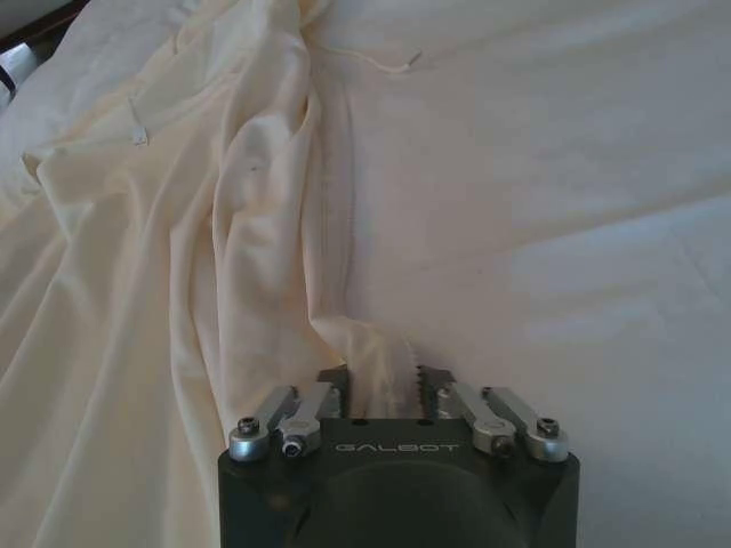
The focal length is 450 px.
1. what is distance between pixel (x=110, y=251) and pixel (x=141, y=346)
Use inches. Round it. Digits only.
6
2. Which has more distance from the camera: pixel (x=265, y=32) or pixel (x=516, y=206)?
pixel (x=265, y=32)
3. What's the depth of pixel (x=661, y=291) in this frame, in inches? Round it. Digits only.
8
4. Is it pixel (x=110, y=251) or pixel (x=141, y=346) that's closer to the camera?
pixel (x=141, y=346)
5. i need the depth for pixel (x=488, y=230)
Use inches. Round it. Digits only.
10
